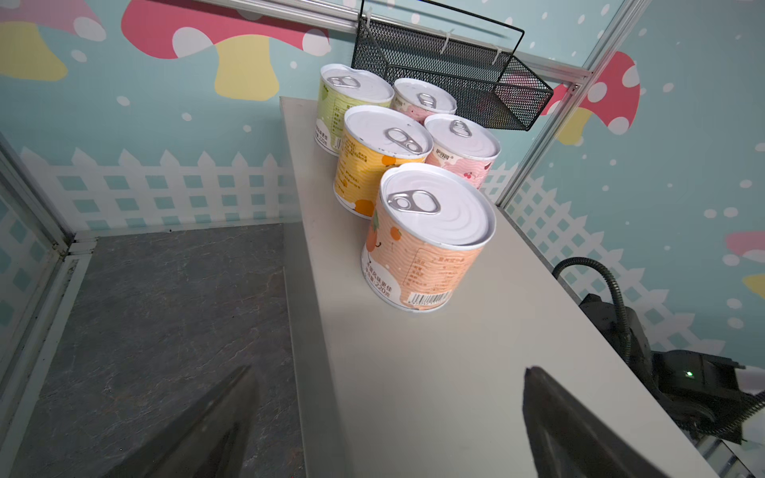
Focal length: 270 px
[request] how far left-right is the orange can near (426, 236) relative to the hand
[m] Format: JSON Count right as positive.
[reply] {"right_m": 0.023}
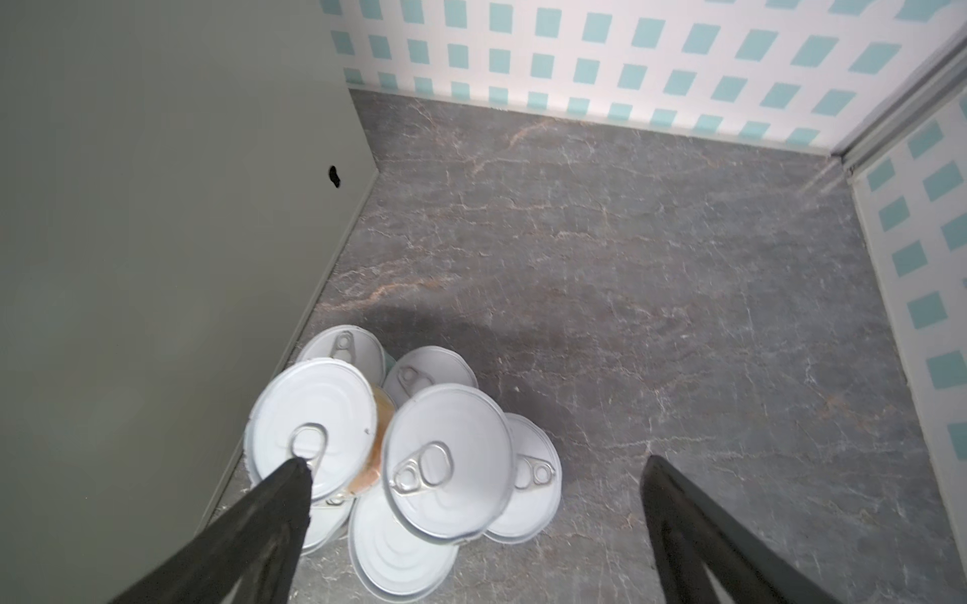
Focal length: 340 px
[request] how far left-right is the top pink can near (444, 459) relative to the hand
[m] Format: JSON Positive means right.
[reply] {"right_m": -0.015}
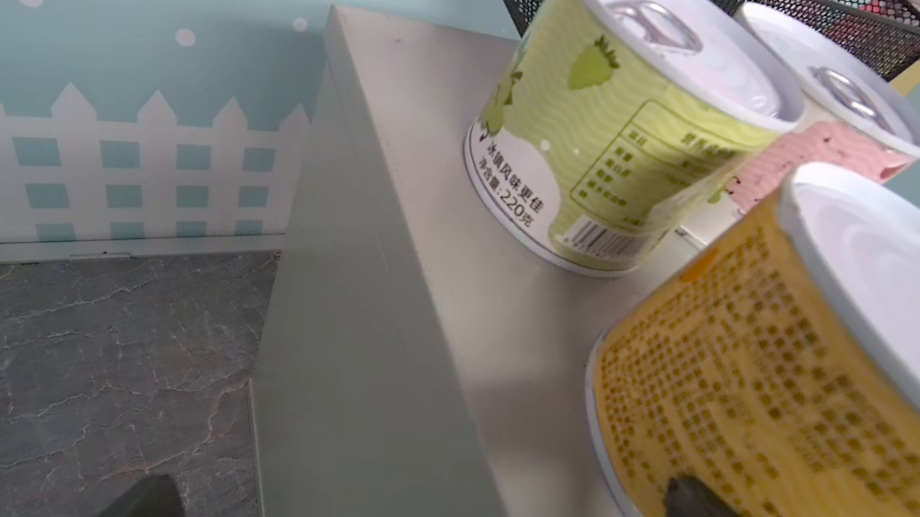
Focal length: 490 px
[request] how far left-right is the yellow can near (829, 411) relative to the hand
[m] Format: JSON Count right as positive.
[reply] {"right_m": 0.067}
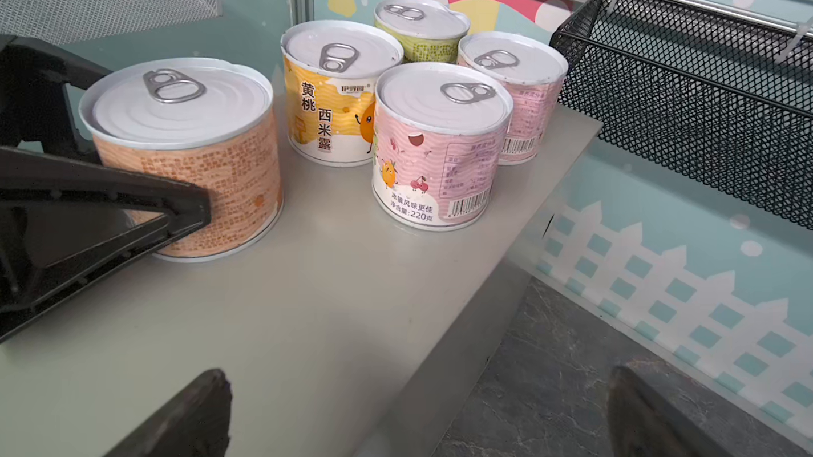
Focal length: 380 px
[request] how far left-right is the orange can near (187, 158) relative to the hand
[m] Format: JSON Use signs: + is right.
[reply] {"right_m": -0.091}
